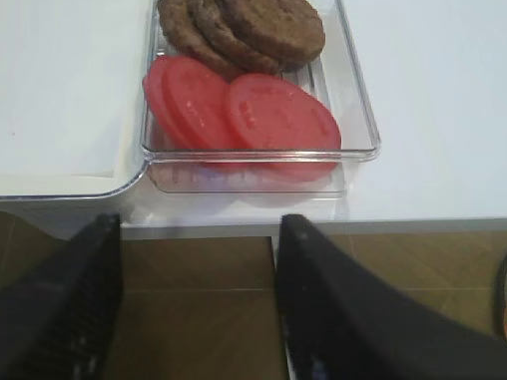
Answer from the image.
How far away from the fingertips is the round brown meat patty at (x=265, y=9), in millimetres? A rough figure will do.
The round brown meat patty at (x=265, y=9) is 255 mm away.

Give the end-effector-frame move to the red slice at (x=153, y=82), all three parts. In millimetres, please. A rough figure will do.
Approximately 27 mm to the left, 0 mm up and 174 mm forward.

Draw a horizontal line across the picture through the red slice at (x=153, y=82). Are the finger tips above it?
No.

